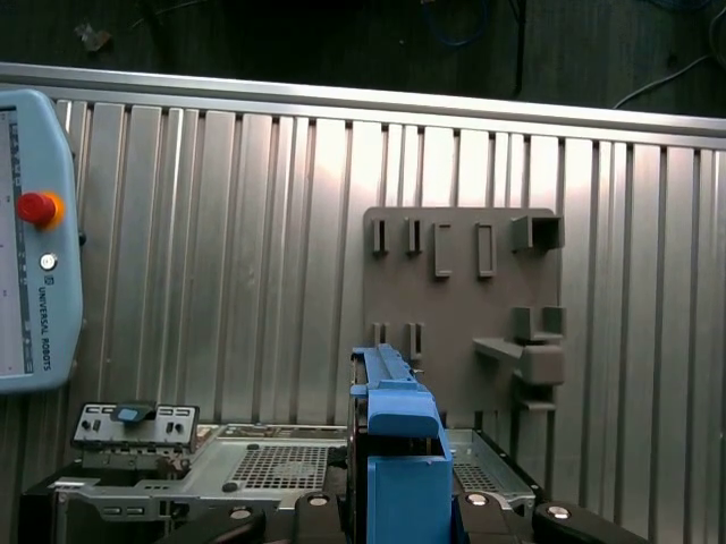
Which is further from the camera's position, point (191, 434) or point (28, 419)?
point (28, 419)

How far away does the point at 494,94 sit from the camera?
4.437ft

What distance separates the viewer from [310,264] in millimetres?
479

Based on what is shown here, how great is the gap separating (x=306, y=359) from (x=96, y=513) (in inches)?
8.66

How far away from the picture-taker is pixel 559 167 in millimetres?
500

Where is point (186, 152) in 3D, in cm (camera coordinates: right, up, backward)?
(-18.9, 13.5, -47.8)

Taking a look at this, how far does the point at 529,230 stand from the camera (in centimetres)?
44.7

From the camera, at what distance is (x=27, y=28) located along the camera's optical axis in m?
1.299

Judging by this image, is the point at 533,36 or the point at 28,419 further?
the point at 533,36

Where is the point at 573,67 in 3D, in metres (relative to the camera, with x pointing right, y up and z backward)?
(0.648, 0.649, -1.369)

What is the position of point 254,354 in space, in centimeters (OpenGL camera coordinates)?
(-11.4, -8.1, -47.3)

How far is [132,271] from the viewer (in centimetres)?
47.0

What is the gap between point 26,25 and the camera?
130.0 cm

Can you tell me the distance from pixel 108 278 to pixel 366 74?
1097 millimetres

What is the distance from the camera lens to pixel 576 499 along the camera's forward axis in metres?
0.485

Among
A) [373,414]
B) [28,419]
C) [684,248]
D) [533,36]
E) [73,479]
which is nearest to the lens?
[373,414]

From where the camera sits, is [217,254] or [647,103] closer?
[217,254]

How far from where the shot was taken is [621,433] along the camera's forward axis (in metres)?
0.490

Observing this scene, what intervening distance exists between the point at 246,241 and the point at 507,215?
281 millimetres

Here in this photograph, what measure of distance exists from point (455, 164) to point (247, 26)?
3.727 feet

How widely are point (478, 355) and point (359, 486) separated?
1.262 feet

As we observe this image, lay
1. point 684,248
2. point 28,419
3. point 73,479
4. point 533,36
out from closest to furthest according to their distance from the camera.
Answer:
point 73,479, point 28,419, point 684,248, point 533,36

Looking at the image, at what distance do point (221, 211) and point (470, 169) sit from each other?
0.273 m
